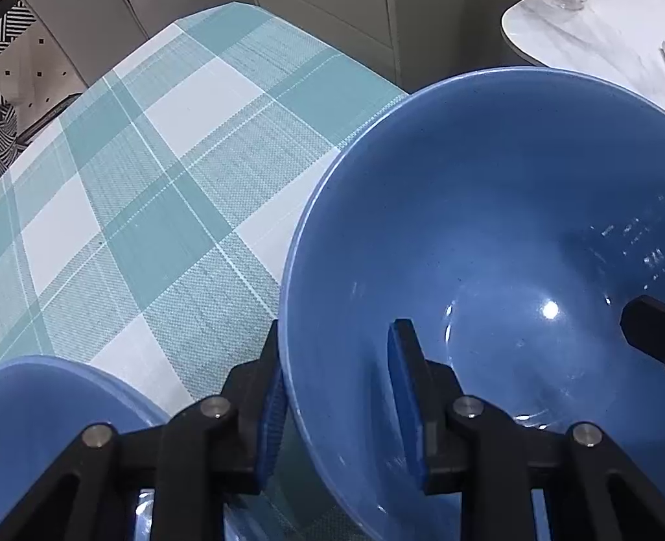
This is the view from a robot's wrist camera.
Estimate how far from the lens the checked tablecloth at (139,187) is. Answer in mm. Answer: Approximately 248 mm.
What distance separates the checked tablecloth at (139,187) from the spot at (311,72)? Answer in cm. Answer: My estimate is 14.5 cm.
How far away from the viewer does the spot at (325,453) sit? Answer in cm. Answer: 9.3 cm, roughly.
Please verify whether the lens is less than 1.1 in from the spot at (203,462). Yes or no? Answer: No
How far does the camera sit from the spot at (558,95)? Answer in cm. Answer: 11.8 cm or so.
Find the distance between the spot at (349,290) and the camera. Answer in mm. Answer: 131 mm, roughly.
